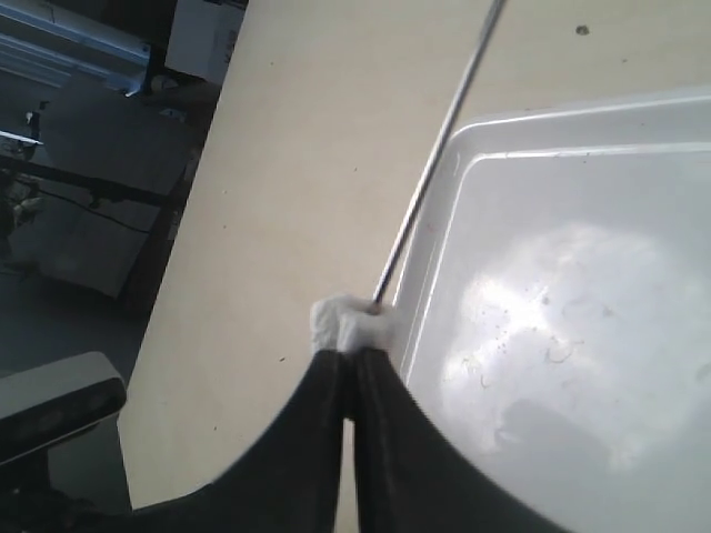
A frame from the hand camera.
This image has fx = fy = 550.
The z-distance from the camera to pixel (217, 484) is 7 cm.
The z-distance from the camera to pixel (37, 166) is 139 cm.
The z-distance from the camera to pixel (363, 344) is 12 cm.
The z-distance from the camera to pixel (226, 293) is 56 cm.
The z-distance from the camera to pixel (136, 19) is 170 cm.
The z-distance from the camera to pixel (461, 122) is 30 cm.
